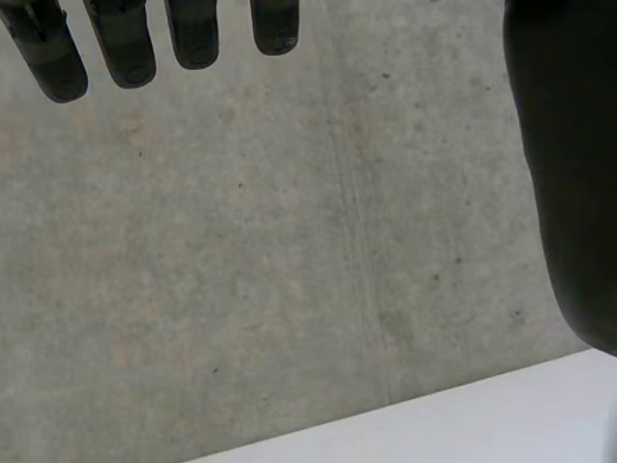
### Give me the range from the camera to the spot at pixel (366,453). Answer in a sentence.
The distance from the camera to the spot at pixel (366,453) is 59.3 cm.

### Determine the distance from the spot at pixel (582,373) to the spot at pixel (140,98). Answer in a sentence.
The spot at pixel (582,373) and the spot at pixel (140,98) are 65.4 cm apart.

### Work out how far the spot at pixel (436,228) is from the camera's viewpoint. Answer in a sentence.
From the viewpoint of this photo, the spot at pixel (436,228) is 73.7 cm away.

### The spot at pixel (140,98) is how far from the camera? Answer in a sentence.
The scene depth at the spot at pixel (140,98) is 64.3 cm.

